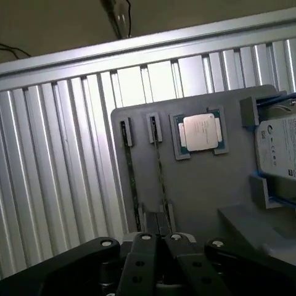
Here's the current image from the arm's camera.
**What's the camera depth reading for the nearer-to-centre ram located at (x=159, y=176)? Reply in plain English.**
It's roughly 30.8 cm from the lens.

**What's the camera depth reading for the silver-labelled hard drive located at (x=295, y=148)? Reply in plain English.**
It's roughly 22.4 cm from the lens.

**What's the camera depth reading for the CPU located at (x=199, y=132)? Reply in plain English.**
It's roughly 29.4 cm from the lens.

